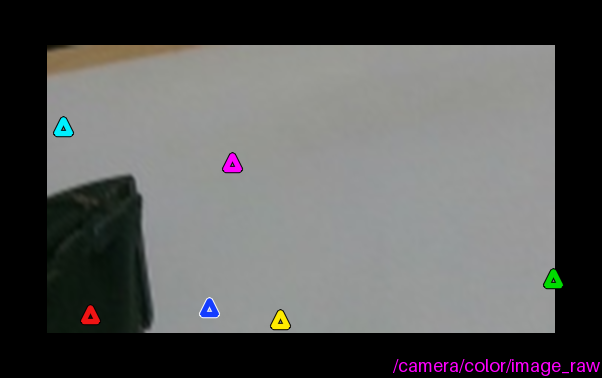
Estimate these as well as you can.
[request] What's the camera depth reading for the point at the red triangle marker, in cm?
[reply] 8.1 cm.
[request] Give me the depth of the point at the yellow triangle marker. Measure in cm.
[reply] 23.6 cm.
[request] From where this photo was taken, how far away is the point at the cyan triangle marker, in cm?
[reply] 37.0 cm.
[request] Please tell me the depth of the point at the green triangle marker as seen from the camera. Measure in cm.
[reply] 23.6 cm.
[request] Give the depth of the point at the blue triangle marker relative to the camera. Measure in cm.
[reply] 24.5 cm.
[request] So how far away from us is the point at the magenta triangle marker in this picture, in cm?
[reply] 32.7 cm.
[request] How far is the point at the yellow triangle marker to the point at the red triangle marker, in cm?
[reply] 16.0 cm.
